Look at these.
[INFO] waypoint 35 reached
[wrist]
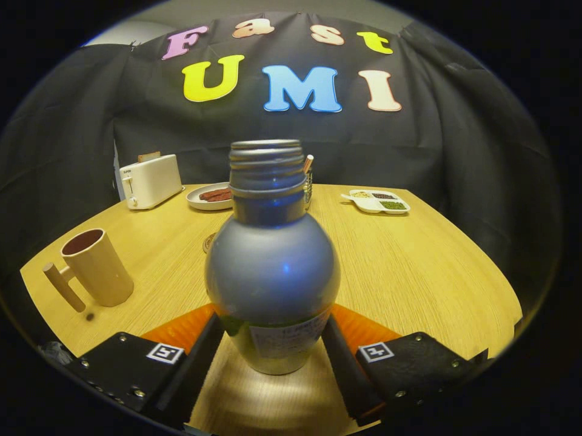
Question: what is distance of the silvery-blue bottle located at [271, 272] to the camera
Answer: 7.4 cm

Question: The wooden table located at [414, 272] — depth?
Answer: 26.1 cm

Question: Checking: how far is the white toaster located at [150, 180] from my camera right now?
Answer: 48.9 cm

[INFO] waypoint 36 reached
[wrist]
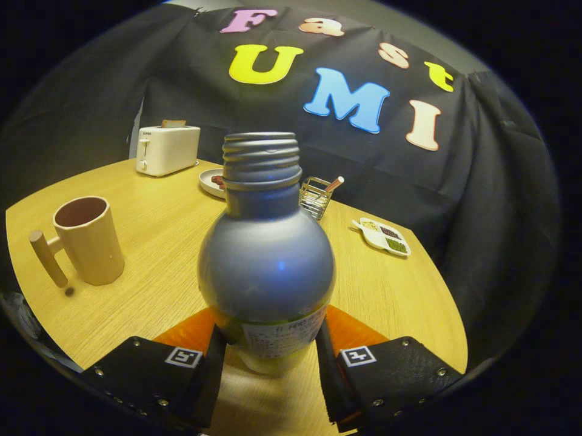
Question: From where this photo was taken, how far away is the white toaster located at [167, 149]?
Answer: 46.7 cm

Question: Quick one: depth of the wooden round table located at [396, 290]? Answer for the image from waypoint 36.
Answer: 32.7 cm

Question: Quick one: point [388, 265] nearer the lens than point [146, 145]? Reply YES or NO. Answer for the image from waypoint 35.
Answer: YES

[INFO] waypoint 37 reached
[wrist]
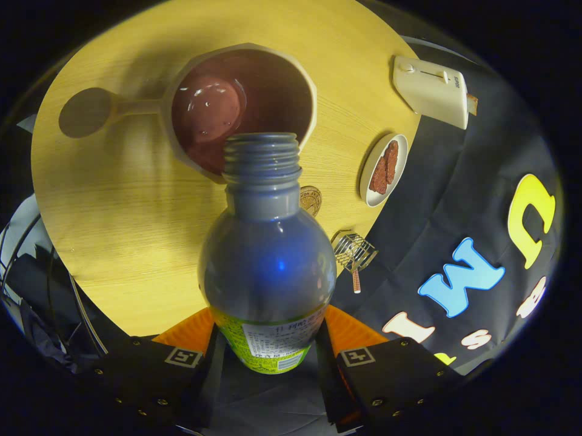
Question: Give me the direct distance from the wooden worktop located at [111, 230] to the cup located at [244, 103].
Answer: 22.9 cm

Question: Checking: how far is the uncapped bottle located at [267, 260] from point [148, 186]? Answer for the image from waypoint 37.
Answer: 19.3 cm

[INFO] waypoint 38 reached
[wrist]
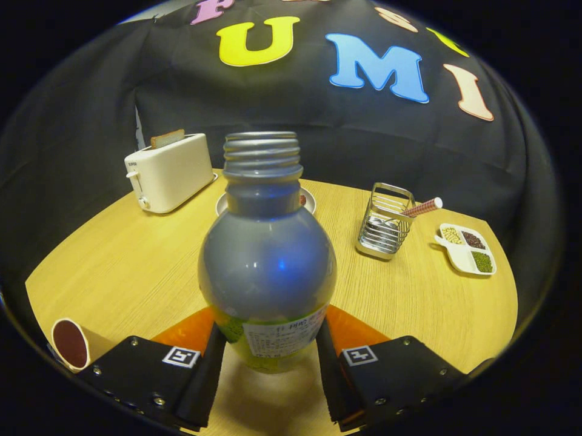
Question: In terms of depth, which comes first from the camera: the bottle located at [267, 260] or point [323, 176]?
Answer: The bottle located at [267, 260]

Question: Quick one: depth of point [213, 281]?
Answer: 7.1 cm

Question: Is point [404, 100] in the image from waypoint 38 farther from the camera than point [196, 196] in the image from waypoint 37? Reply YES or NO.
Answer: YES

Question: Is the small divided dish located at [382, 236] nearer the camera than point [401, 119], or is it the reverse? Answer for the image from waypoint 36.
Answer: The small divided dish located at [382, 236]

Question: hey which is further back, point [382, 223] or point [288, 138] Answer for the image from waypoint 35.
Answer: Point [288, 138]

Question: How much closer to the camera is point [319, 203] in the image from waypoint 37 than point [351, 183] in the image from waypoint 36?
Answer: 38.6 cm

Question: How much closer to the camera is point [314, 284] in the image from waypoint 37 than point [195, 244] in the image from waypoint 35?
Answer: 26.9 cm

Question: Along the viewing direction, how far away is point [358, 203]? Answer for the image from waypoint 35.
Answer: 47.5 cm

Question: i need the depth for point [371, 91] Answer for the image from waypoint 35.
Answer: 63.2 cm

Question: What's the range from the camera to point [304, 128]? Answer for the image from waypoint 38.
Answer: 58.1 cm

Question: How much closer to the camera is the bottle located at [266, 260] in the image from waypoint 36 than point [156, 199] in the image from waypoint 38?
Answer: 29.6 cm

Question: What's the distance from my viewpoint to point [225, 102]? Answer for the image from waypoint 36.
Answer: 71.4 cm

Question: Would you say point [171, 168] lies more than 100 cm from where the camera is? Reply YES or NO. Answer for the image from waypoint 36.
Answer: NO

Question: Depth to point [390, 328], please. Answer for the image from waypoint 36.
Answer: 24.3 cm

